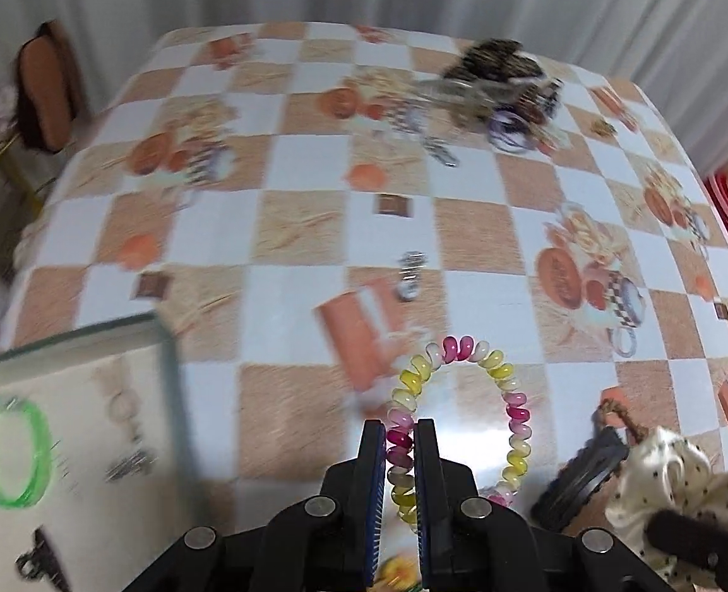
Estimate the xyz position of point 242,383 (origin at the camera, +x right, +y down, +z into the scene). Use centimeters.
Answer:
(-7.1, 4.9, 21.2)

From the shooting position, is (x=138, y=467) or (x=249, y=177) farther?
(x=249, y=177)

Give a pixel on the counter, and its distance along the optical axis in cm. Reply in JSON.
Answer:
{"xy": [333, 177], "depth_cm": 28.9}

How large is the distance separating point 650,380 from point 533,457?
12.7cm

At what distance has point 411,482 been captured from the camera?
0.394 feet

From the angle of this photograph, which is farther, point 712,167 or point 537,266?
point 712,167

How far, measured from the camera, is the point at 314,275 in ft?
0.816

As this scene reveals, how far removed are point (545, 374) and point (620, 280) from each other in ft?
0.409

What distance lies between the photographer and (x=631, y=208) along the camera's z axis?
0.321 metres

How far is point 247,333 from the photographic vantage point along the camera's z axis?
0.742 feet

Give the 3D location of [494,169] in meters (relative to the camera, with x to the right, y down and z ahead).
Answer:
(0.111, -0.112, 0.315)

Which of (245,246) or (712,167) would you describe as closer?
(245,246)

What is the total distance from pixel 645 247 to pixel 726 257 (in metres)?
0.156

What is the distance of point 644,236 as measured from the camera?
30.5cm

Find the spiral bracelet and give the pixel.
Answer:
(459, 424)

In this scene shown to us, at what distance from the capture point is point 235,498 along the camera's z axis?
18.2 cm

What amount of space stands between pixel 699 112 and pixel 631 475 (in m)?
1.003

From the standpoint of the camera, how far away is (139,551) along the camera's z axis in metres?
0.154

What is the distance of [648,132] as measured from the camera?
15.73 inches
